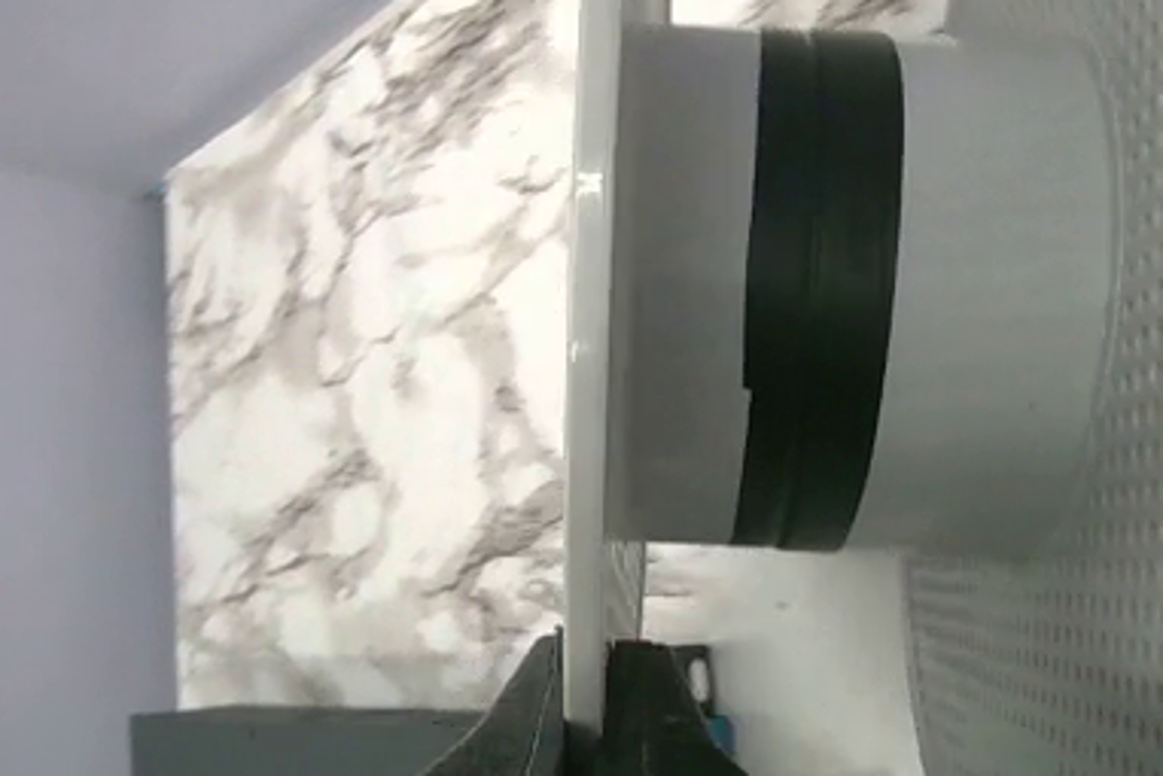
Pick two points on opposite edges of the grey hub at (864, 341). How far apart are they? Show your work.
True span ≈ 6.9 cm
Opposite edges: (860, 549), (870, 35)
Apparent span = sqrt((870 - 860)^2 + (549 - 35)^2) = 514 px
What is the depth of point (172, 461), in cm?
62.5
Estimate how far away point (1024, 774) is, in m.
0.168
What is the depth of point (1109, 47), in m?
0.144
